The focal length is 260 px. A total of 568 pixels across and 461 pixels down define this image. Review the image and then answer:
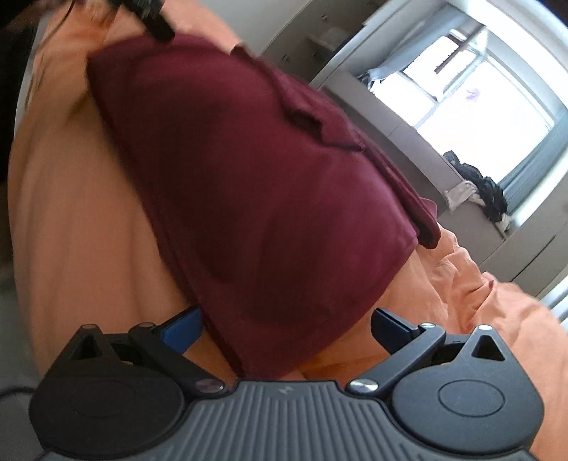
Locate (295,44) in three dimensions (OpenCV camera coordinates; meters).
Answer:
(0.071, -1.746, 1.823)

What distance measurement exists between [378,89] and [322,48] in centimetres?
67.7

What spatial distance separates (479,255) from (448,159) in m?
0.723

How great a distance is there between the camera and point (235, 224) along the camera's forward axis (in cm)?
14.4

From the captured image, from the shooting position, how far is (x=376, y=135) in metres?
2.072

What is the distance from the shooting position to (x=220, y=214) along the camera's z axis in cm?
14.5

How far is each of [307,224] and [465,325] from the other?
0.937ft

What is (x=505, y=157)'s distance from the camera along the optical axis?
5.794 feet

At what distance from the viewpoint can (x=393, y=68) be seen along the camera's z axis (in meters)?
1.813

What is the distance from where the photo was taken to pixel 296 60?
200.1 cm

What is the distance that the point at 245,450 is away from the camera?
4.2cm

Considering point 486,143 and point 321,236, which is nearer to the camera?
point 321,236

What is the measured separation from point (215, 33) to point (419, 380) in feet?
3.252

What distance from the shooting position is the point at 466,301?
0.306 m

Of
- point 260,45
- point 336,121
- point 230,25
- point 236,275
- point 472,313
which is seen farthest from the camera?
point 260,45

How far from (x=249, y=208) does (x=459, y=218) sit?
1.791m

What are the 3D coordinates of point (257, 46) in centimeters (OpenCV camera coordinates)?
(-24.2, -158.1, 165.8)

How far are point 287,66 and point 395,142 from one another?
1.242m

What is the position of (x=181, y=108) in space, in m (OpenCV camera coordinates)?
(-0.070, -0.089, 0.147)

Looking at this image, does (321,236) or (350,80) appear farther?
(350,80)

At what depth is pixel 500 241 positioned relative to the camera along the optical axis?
1364mm

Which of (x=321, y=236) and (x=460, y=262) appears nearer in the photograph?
(x=321, y=236)

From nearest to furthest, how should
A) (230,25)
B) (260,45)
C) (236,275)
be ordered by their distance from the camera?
(236,275)
(230,25)
(260,45)
